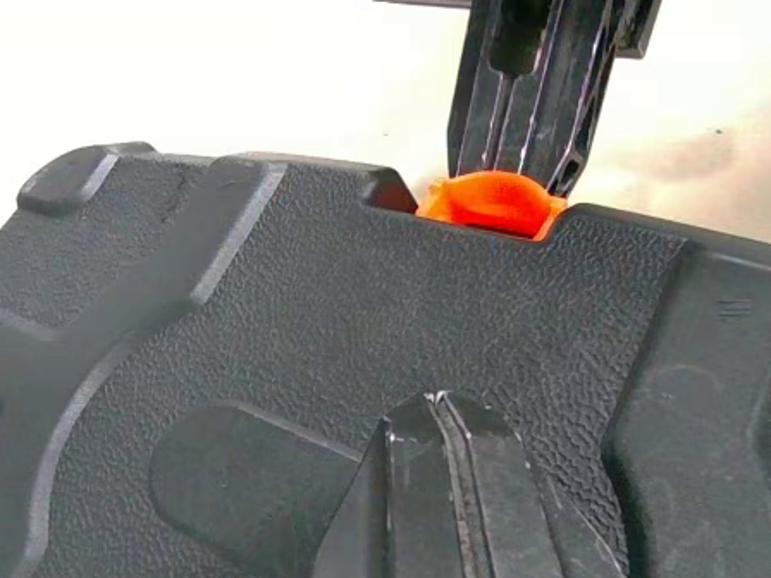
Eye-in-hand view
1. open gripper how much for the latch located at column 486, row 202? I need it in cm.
1.2 centimeters
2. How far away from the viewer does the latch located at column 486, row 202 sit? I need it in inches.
5.7 inches
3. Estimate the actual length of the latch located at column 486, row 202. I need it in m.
0.030 meters
